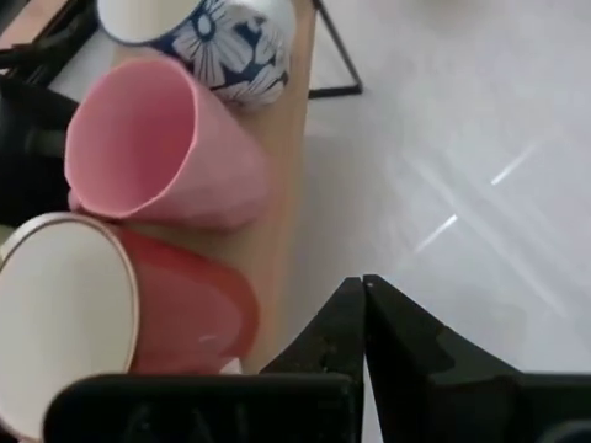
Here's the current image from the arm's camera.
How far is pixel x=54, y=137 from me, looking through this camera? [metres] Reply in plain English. The z-distance from the camera to pixel x=54, y=137 is 0.248 metres.
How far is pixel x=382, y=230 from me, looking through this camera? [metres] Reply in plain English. The z-distance from the camera to pixel x=382, y=230 is 0.389 metres.
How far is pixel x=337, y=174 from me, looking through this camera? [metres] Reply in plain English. The z-distance from the camera to pixel x=337, y=174 is 0.420 metres.
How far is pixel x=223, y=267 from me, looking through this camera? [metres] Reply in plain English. The z-distance from the camera to pixel x=223, y=267 is 0.257 metres.
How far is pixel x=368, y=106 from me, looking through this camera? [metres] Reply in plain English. The z-distance from the camera to pixel x=368, y=106 is 0.421 metres.
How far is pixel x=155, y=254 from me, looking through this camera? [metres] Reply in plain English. The z-distance from the camera to pixel x=155, y=254 is 0.191 metres.
